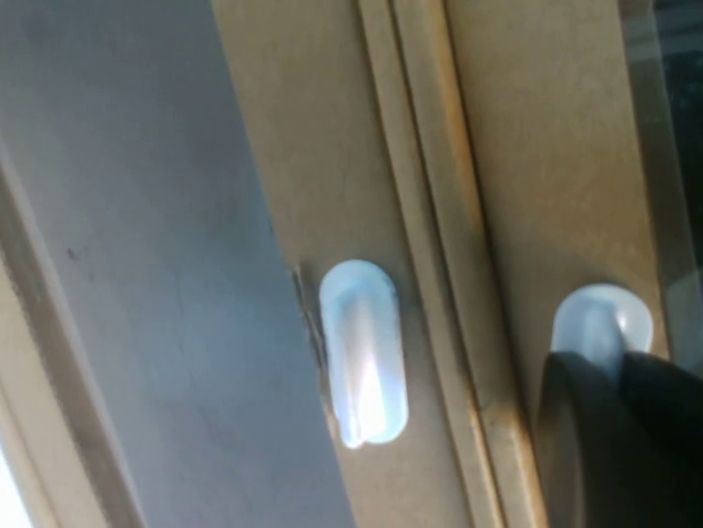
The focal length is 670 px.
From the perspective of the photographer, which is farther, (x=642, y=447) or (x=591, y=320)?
(x=591, y=320)

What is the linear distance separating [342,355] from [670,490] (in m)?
0.068

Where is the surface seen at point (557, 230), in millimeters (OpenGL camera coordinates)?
(34, 6, -112)

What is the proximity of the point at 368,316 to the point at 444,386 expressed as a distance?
0.019 meters

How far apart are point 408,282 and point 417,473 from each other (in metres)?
0.039

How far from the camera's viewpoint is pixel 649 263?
0.357ft

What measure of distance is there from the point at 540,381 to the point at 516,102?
4.6cm

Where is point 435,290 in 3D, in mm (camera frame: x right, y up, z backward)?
(15, -5, -120)

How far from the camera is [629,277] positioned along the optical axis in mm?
110

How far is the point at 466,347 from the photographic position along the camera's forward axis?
121 mm

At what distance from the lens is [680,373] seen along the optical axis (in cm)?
10.2

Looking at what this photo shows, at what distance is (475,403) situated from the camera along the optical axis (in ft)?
0.407

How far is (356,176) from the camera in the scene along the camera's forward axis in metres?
0.120

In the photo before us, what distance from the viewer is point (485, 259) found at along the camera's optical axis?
11.7cm

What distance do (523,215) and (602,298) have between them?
1.8 cm

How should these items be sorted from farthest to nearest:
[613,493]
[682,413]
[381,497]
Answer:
[381,497] → [682,413] → [613,493]

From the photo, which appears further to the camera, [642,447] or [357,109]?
[357,109]

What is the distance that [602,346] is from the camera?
0.108 metres

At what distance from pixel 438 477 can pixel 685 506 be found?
74 mm

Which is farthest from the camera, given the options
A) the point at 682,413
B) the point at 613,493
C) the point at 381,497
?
the point at 381,497

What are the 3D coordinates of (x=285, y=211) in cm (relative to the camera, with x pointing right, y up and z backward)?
(-1.2, 1.0, -12.7)

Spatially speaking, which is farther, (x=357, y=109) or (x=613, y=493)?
(x=357, y=109)

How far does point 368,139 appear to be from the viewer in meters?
0.117
